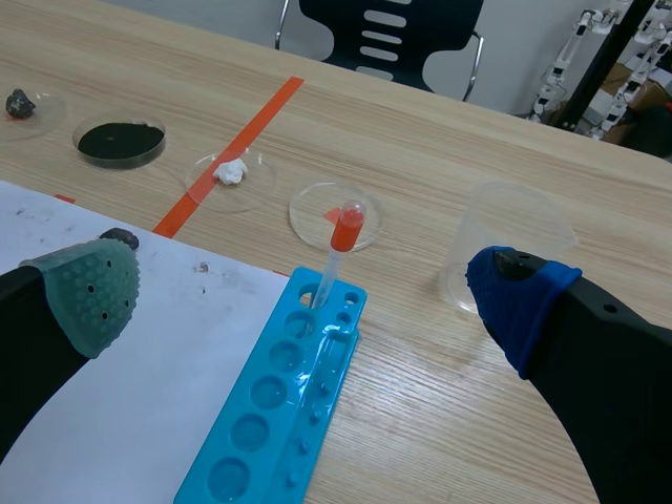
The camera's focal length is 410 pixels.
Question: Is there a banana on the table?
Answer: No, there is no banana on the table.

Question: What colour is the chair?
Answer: Black

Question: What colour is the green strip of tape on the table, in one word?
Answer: Orange

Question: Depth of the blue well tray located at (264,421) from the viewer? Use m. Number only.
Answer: 0.238

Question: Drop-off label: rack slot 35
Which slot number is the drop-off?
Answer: The drop-off is rack slot 35.

